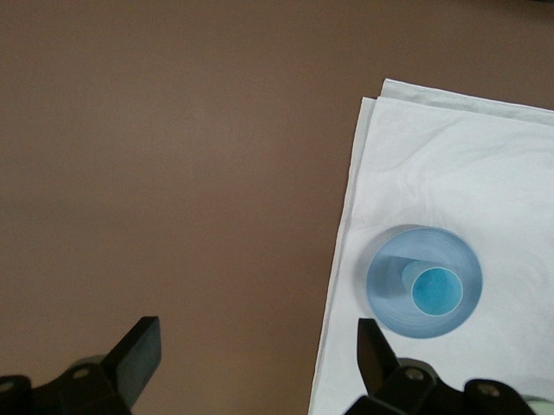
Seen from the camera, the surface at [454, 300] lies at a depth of 51.7 centimeters.
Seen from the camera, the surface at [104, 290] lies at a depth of 62.2 centimeters.
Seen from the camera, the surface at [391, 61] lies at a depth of 55.5 centimeters.
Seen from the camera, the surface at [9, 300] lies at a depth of 63.2 centimeters.
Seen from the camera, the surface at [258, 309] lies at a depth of 61.2 centimeters.
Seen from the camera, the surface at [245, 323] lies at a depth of 61.6 centimeters.
